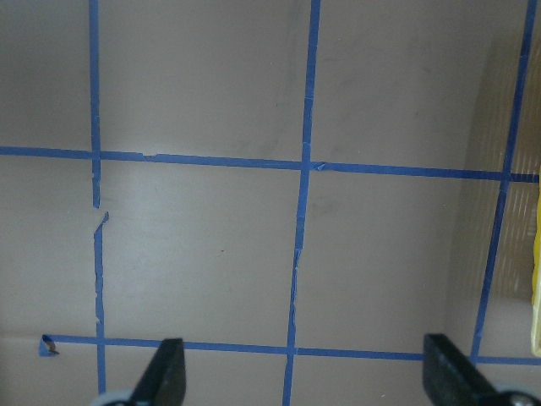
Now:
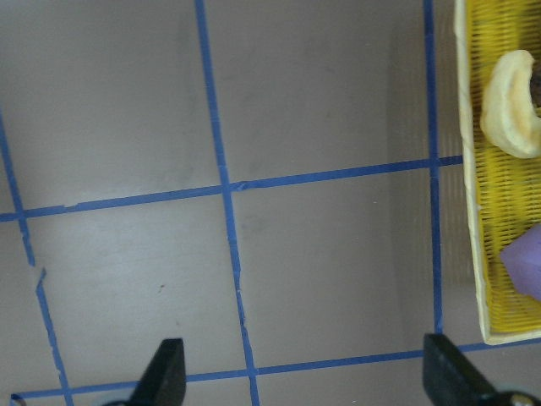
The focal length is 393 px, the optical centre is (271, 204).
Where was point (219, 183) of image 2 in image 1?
[300, 159]
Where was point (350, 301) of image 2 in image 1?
[400, 296]
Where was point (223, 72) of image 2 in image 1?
[328, 53]
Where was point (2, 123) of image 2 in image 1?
[101, 62]
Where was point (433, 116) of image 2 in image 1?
[514, 132]
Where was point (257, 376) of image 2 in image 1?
[295, 356]
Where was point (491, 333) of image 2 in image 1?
[539, 345]
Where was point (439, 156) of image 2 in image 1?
[511, 171]
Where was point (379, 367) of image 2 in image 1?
[414, 366]
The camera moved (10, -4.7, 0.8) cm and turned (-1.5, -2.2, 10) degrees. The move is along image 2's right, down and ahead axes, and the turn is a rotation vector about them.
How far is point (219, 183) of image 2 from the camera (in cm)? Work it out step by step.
Same point in image 1: (300, 159)
Lens distortion: small
With the camera's turn undone = (300, 159) rotated by (1.5, 2.2, -10) degrees = (306, 143)
Parallax in x = 306 - 219 = 87 px
Pixels from centre = 306 - 271 = 35 px
Depth = (focal length * move right - pixels from centre * move ahead) / parallax = (393 * 10 - 35 * 0.8) / 87 = (3930 - 28) / 87 = 3902 / 87 = 44.9 cm
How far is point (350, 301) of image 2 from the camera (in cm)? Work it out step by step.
Same point in image 1: (400, 296)
Lens distortion: small
With the camera's turn undone = (400, 296) rotated by (1.5, 2.2, -10) degrees = (430, 261)
Parallax in x = 430 - 350 = 80 px
Pixels from centre = 430 - 271 = 159 px
Depth = (focal length * move right - pixels from centre * move ahead) / parallax = (393 * 10 - 159 * 0.8) / 80 = (3930 - 127.2) / 80 = 3802.8 / 80 = 47.5 cm
